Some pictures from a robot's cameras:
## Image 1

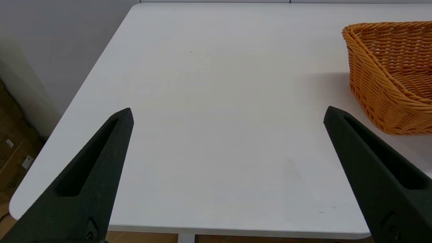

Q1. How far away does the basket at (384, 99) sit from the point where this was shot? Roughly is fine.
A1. around 32 cm

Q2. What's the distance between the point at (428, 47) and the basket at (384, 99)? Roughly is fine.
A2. around 18 cm

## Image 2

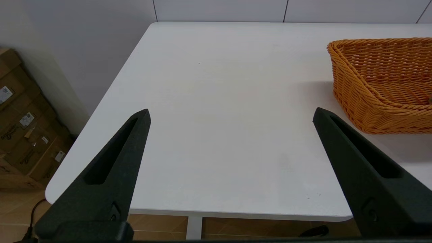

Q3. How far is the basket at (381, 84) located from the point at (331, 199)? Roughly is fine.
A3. around 29 cm

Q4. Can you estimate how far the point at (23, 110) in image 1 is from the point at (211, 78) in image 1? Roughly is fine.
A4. around 97 cm

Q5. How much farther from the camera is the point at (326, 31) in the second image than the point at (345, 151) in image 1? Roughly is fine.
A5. 52 cm

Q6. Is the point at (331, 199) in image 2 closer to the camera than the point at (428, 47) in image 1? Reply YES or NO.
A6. YES

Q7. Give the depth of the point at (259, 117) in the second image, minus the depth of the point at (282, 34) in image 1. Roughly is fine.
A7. -17 cm

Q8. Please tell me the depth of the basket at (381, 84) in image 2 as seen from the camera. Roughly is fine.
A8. around 43 cm

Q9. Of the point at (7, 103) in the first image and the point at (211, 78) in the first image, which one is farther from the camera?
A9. the point at (7, 103) in the first image

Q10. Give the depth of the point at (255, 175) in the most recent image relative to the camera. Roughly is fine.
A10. around 31 cm

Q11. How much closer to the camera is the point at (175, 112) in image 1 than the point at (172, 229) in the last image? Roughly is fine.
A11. 46 cm

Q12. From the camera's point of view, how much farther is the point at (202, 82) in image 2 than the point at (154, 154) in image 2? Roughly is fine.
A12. around 13 cm

